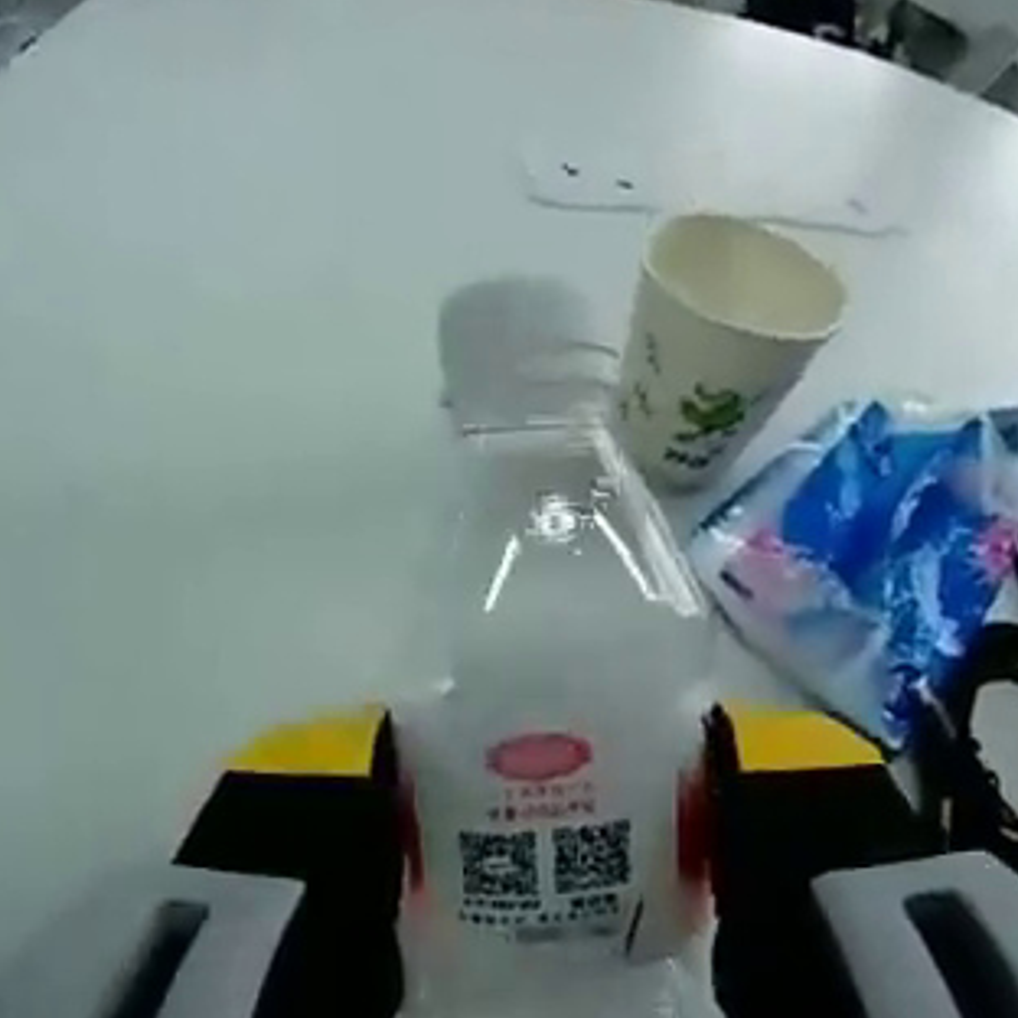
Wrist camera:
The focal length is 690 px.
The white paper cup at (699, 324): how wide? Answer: 5.8 cm
